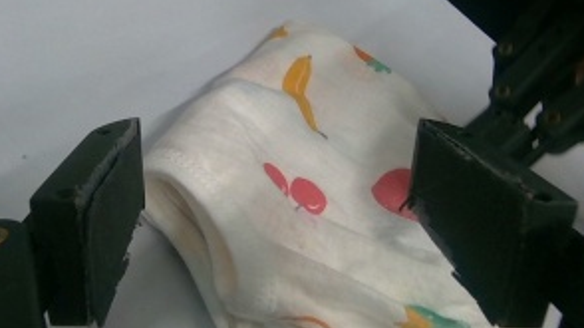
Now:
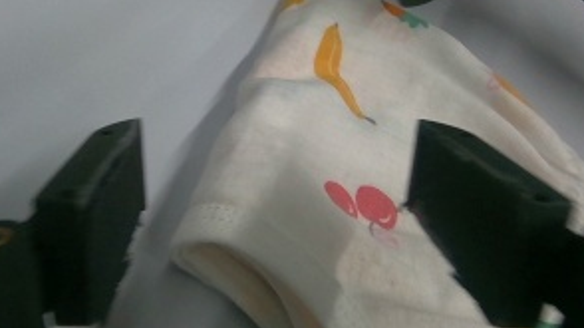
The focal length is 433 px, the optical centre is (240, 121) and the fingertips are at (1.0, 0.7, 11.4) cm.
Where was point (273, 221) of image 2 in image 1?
[211, 170]
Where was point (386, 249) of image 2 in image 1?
[303, 223]
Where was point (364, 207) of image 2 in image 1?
[296, 193]
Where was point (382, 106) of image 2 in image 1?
[337, 128]
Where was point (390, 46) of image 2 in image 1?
[355, 84]
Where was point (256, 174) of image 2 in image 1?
[205, 135]
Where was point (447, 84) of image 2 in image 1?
[400, 122]
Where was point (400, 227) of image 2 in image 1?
[325, 215]
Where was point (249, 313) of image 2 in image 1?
[176, 246]
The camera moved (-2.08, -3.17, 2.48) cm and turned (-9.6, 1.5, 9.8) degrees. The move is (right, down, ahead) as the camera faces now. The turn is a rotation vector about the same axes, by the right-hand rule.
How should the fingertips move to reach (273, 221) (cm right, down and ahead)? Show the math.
Same point in image 1: (211, 170)
Lens distortion: small
Without the rotation = (211, 170) rotated by (9.6, -1.5, -9.8) degrees = (202, 103)
Disparity in y = 103 − 221 = -118 px
Pixels from centre = 103 − 121 = -18 px
Depth = (focal length × move down − pixels from centre × move ahead) / disparity = (433 × (-3.17) − (-18) × 2.48) / (-118) = (-1372.61 − (-44.64)) / (-118) = -1327.97 / (-118) = 11.3 cm
Right of the camera = (x − centre x) × depth / focal length = (273 − 240) × 11.3 / 433 = 0.9 cm
Down from the camera = (y − centre y) × depth / focal length = (221 − 121) × 11.3 / 433 = 2.6 cm
Offset = (right, down, depth) − fingertips = (0.9, 2.6, 11.3) − (1.0, 0.7, 11.4) = (-0.1, 1.9, -0.1) cm
Between the fingers? maybe
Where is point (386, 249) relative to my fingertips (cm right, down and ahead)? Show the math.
Same point in image 1: (303, 223)
Lens distortion: small
Without the rotation = (303, 223) rotated by (9.6, -1.5, -9.8) degrees = (300, 138)
Disparity in y = 138 − 249 = -111 px
Pixels from centre = 138 − 121 = 17 px
Depth = (focal length × move down − pixels from centre × move ahead) / disparity = (433 × (-3.17) − 17 × 2.48) / (-111) = (-1372.61 − 42.16) / (-111) = -1414.77 / (-111) = 12.7 cm
Right of the camera = (x − centre x) × depth / focal length = (386 − 240) × 12.7 / 433 = 4.3 cm
Down from the camera = (y − centre y) × depth / focal length = (249 − 121) × 12.7 / 433 = 3.8 cm
Offset = (right, down, depth) − fingertips = (4.3, 3.8, 12.7) − (1.0, 0.7, 11.4) = (3.3, 3.1, 1.3) cm
Between the fingers? no
